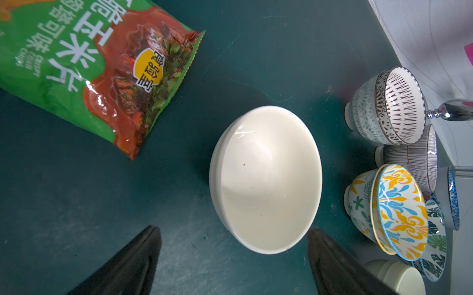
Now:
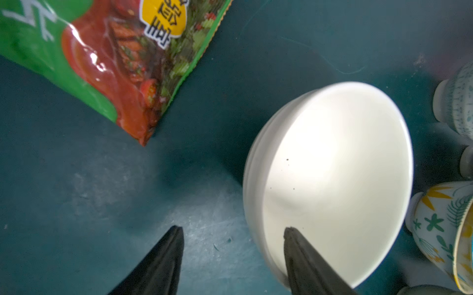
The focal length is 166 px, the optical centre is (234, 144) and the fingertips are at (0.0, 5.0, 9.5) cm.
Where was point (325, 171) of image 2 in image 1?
[272, 171]
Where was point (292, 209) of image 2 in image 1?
[253, 202]
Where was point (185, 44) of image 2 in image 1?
[162, 88]
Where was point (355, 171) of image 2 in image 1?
[291, 168]
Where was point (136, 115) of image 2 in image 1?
[129, 136]
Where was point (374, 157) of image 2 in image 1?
[300, 155]
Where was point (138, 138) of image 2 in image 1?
[129, 153]
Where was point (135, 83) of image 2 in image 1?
[129, 115]
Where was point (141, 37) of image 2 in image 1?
[134, 86]
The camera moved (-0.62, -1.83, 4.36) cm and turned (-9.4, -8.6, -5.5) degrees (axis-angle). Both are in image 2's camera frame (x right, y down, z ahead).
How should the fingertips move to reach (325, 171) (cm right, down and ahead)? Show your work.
In image 1: (272, 171)
Lens distortion: small
Without the rotation = (272, 171) rotated by (9.4, 8.6, 5.5) degrees = (297, 149)
Shift in x = 297 - 325 = -28 px
Pixels from centre = 297 - 234 = 63 px
Depth = (focal length · move right - pixels from centre · move ahead) / shift = (166 · (-0.62) - 63 · 4.36) / (-28) = (-102.92 - 274.68) / (-28) = -377.6 / (-28) = 13.5 cm
Right of the camera = (x - centre x) · depth / focal length = (325 - 234) · 13.5 / 166 = 7.4 cm
Down from the camera = (y - centre y) · depth / focal length = (171 - 144) · 13.5 / 166 = 2.2 cm
Offset = (right, down, depth) - fingertips = (7.4, 2.2, 13.5) - (0.0, 5.0, 9.5) = (7.4, -2.8, 4.0) cm
If I closed now, would that point be between the fingertips? no
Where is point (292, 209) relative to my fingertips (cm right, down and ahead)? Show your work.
In image 1: (253, 202)
Lens distortion: small
Without the rotation = (253, 202) rotated by (9.4, 8.6, 5.5) degrees = (273, 177)
Shift in y = 177 - 209 = -32 px
Pixels from centre = 177 - 144 = 33 px
Depth = (focal length · move down - pixels from centre · move ahead) / shift = (166 · (-1.83) - 33 · 4.36) / (-32) = (-303.78 - 143.88) / (-32) = -447.66 / (-32) = 14.0 cm
Right of the camera ≈ 4.9 cm
Down from the camera ≈ 5.2 cm
Offset = (right, down, depth) - fingertips = (4.9, 5.2, 14.0) - (0.0, 5.0, 9.5) = (4.9, 0.2, 4.5) cm
If I closed now, would that point be between the fingertips? no
